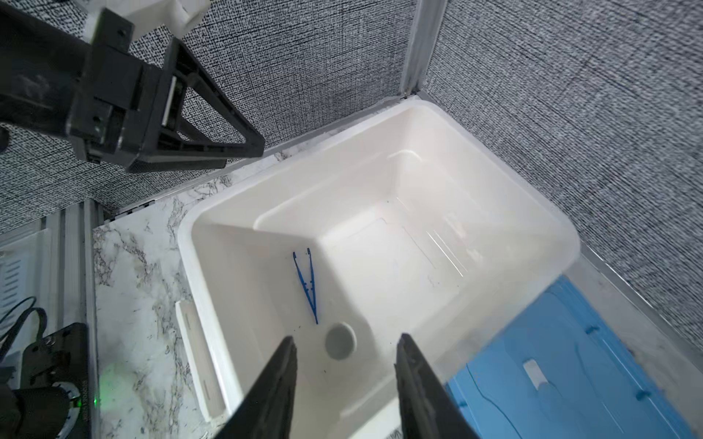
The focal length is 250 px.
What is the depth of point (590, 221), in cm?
41.5
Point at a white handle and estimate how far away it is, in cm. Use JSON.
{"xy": [534, 374], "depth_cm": 31.9}
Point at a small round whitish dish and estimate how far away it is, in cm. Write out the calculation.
Location: (339, 341)
Edges: (327, 353), (352, 330)
Size in the image = √((352 - 327)² + (353 - 330)²) = 34 px
Real size ≈ 4.5 cm
Distance = focal length × real size / size in the image = 250 × 4.5 / 34 = 33.1 cm
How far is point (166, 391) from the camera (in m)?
0.316
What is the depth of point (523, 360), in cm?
32.7
